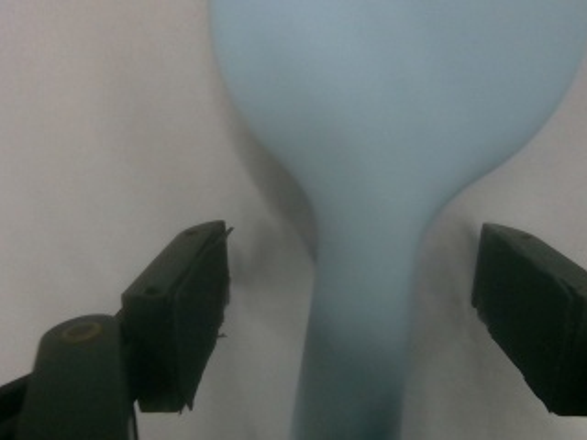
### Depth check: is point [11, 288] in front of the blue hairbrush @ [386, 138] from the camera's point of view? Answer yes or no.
no

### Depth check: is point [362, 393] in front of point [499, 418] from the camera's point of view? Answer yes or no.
yes

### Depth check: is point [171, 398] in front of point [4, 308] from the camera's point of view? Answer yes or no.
yes

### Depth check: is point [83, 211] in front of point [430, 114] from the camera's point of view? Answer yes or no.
no

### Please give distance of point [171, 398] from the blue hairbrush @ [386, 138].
~6 cm

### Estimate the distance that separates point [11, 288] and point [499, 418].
~15 cm

